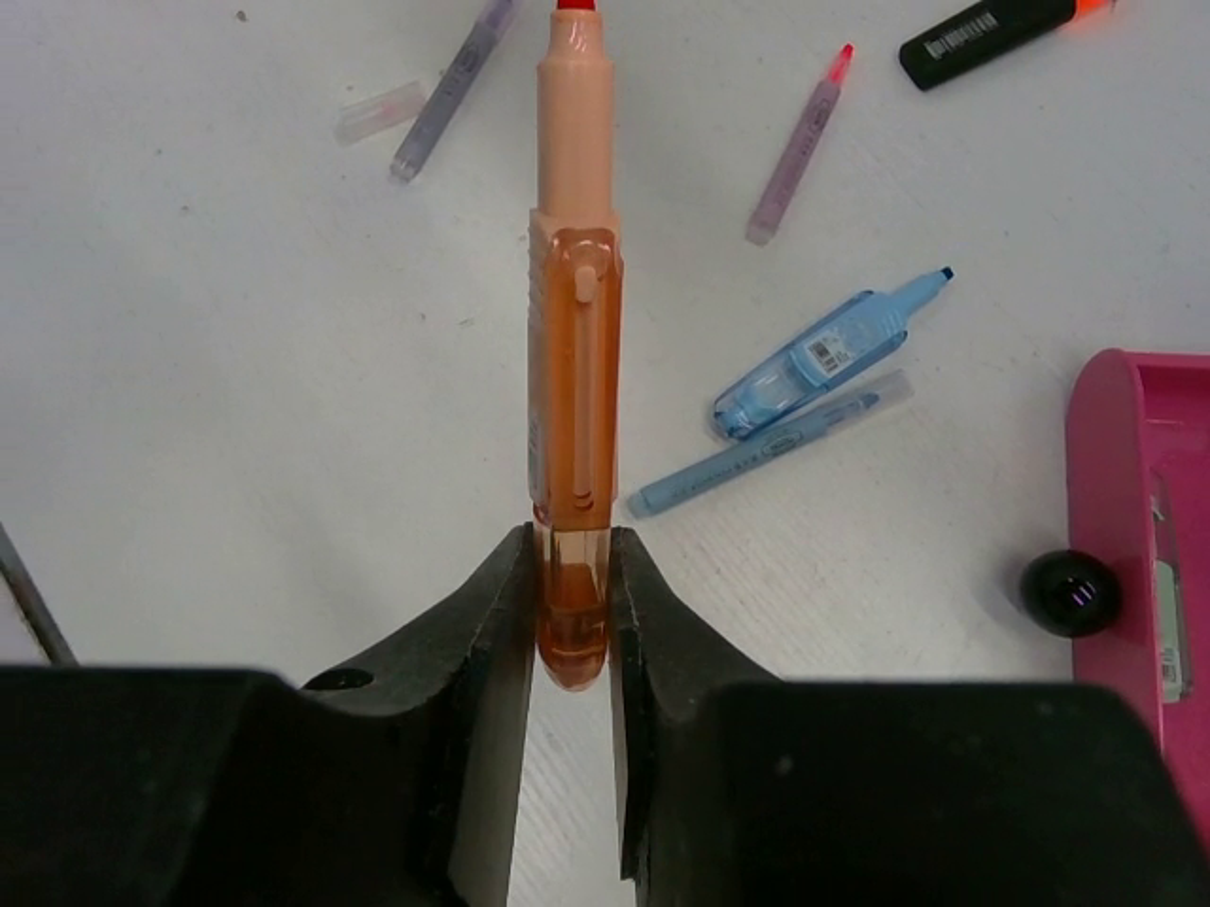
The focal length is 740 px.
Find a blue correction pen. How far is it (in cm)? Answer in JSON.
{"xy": [863, 331], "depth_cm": 29.1}
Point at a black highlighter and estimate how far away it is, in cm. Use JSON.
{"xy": [989, 29], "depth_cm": 31.9}
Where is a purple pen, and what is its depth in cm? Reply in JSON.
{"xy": [787, 174], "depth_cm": 31.2}
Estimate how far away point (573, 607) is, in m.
0.124
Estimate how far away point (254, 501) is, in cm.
30.1
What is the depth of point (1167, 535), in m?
0.266
